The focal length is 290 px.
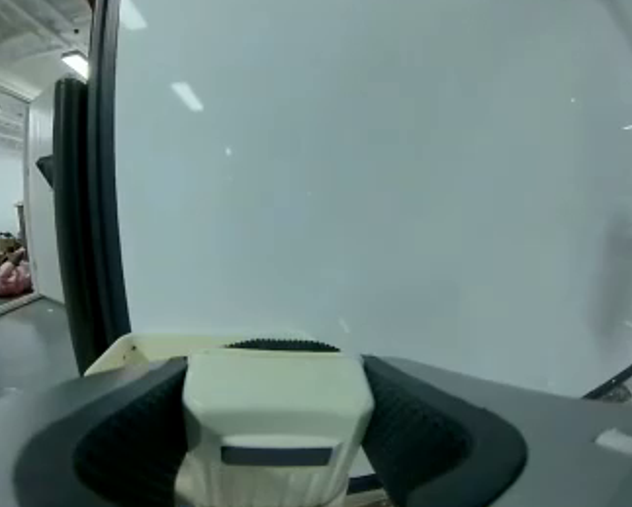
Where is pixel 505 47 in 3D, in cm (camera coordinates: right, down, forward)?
(16.4, -16.3, 19.4)

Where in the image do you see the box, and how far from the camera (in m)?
(128, 351), 0.162 m

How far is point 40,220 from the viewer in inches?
77.27

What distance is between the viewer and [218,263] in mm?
179

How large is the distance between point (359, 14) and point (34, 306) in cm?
315.3

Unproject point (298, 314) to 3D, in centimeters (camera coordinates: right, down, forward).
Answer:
(-1.1, 4.0, 19.4)

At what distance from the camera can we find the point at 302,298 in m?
0.193

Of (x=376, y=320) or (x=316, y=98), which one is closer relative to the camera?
(x=316, y=98)

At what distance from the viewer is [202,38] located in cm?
15.3

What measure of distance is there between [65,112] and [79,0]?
2655mm

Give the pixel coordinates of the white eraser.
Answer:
[265,478]

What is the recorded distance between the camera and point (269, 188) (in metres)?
0.177

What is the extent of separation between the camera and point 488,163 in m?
0.204

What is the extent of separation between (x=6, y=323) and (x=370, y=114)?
9.390 feet

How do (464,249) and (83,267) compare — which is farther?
(464,249)

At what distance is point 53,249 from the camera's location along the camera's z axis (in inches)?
76.61

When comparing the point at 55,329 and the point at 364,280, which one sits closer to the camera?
the point at 364,280

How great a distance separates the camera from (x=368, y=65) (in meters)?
0.176

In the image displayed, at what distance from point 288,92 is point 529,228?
0.705 ft
